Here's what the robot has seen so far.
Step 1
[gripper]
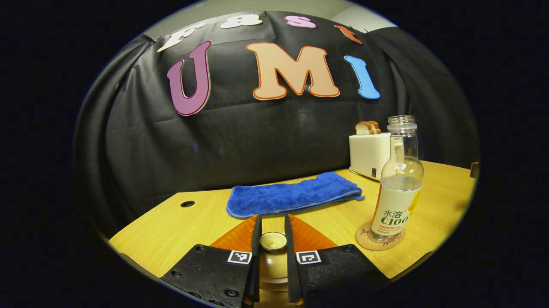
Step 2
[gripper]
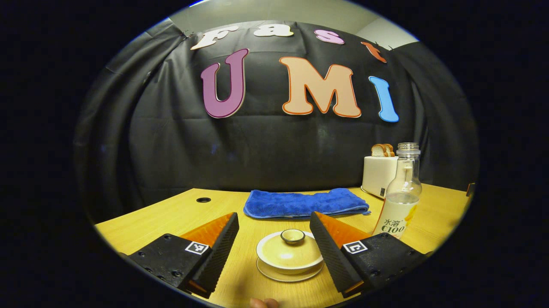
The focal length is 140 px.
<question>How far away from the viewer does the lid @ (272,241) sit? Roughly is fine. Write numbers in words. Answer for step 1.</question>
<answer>Ten centimetres.</answer>
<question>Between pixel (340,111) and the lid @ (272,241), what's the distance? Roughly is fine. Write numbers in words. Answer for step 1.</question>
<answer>Fifty-four centimetres.</answer>
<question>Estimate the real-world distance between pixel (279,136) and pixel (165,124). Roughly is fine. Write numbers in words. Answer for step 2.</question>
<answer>Fifty-two centimetres.</answer>
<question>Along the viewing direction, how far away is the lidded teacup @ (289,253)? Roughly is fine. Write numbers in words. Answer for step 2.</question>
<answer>Eleven centimetres.</answer>
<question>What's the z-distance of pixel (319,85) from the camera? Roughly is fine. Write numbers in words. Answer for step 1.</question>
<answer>Forty-four centimetres.</answer>
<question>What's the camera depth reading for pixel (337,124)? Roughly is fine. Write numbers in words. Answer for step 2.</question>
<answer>Fifty centimetres.</answer>
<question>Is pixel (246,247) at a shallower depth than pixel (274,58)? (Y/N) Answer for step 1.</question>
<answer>Y.</answer>
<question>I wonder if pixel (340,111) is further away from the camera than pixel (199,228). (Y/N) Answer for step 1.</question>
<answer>Y.</answer>
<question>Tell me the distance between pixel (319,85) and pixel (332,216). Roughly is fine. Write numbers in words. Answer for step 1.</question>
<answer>Forty-nine centimetres.</answer>
